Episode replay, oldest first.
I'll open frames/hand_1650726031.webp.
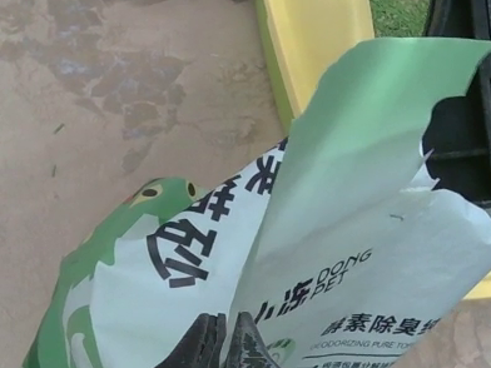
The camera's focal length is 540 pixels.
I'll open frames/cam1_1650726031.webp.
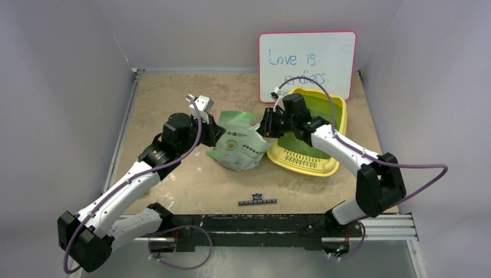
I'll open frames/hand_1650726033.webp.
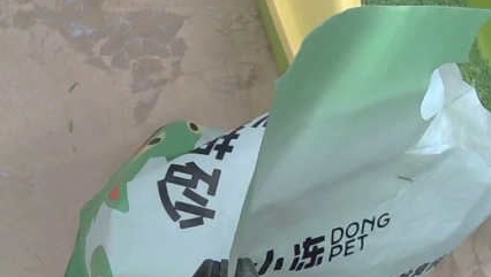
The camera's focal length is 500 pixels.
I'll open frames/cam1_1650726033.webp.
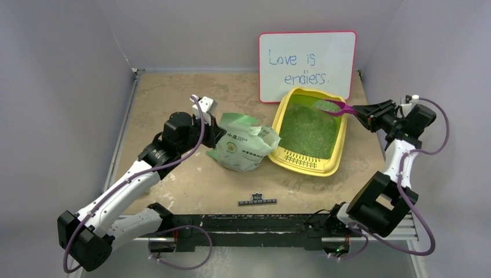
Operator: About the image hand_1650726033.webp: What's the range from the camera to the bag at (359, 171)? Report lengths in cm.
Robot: About 16.7cm from the camera.
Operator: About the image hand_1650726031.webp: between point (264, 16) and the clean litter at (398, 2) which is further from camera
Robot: The farther one is the clean litter at (398, 2).
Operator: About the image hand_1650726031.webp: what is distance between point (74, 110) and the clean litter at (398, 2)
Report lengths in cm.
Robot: 35.0cm or so.
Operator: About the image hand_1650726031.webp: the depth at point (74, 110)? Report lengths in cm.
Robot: 41.4cm, roughly.
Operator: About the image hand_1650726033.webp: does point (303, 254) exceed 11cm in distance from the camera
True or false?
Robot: true
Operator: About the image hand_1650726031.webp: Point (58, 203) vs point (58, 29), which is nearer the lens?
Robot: Pretty sure it's point (58, 203).
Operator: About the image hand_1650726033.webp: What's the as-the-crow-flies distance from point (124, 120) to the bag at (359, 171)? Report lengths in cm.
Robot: It's about 27.4cm.
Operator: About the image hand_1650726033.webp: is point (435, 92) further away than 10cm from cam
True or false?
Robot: true
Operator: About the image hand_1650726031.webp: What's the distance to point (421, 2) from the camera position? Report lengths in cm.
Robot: Close to 57.7cm.
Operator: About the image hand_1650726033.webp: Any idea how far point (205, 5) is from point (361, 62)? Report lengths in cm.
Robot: I'd say 35.4cm.
